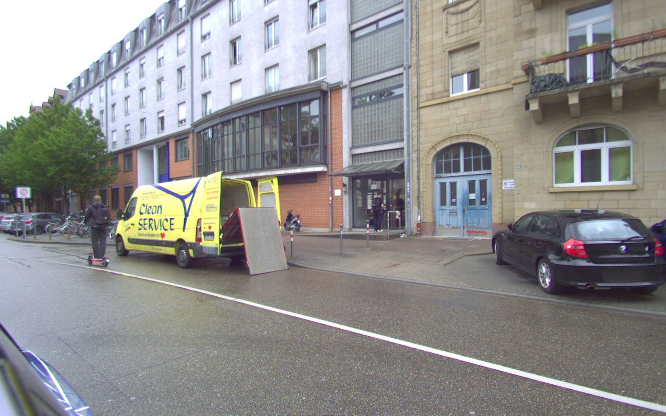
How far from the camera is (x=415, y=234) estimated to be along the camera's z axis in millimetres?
14677

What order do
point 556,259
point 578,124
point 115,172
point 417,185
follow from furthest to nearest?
point 115,172 > point 417,185 > point 578,124 > point 556,259

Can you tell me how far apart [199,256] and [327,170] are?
392 inches

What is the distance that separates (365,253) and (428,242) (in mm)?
3332

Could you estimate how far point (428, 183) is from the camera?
1431 centimetres

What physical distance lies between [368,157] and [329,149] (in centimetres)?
212

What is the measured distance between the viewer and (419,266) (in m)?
8.73

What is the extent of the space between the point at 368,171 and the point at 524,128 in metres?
5.89

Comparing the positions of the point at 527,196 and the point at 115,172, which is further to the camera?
the point at 115,172

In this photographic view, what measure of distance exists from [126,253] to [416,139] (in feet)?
39.1

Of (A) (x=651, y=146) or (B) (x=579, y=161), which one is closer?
(A) (x=651, y=146)

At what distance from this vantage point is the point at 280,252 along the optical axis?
30.3 ft

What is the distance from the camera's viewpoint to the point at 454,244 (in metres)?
12.3

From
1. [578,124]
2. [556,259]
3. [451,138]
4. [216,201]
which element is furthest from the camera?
[451,138]

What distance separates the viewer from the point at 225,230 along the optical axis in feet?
30.0

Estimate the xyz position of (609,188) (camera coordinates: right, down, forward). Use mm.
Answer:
(8345, -526, 10243)

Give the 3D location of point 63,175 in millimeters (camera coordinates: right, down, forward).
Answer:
(-23729, -2729, 31063)

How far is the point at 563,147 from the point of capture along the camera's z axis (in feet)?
36.9

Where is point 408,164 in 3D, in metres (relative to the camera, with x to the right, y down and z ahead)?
(3.43, -1.76, 14.74)

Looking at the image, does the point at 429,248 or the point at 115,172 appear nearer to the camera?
the point at 429,248

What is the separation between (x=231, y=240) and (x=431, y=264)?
5451mm

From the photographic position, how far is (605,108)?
408 inches

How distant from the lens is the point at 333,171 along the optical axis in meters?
17.6
